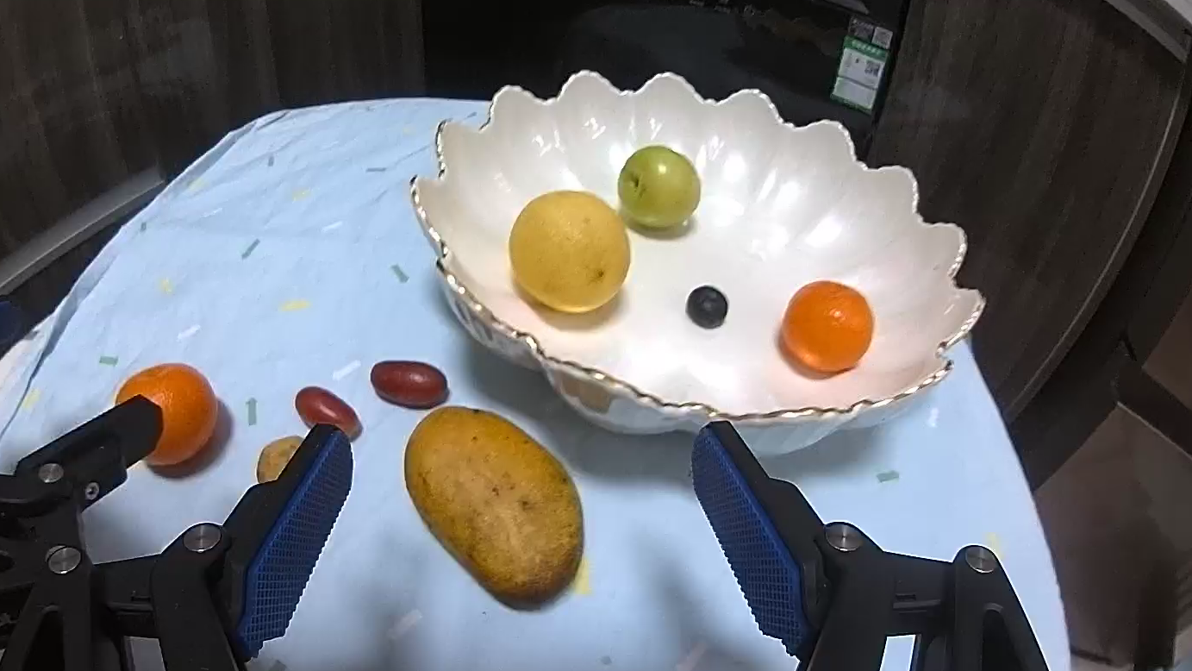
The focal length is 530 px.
Carrying the white scalloped bowl @ (793, 210) to the matte yellow lemon means a horizontal move to the left in the frame.
To reach the small orange fruit @ (826, 327), the matte yellow lemon would have to move horizontally in the image, toward the right.
To get to the spot where the white scalloped bowl @ (793, 210) is, the dark blueberry @ (707, 303) should go, by the camera's axes, 8.6 cm to the right, 5.7 cm up and 6.4 cm forward.
From the green grape @ (658, 183), the spot where the dark blueberry @ (707, 303) is lies, in the camera's frame, 1.4 cm to the right, 6.4 cm down and 3.7 cm back.
The answer for where the green grape is vertically in the image relative to the small orange fruit @ (826, 327) is up.
the depth move for the white scalloped bowl @ (793, 210) to reach the small orange fruit @ (826, 327), relative to the camera, is closer
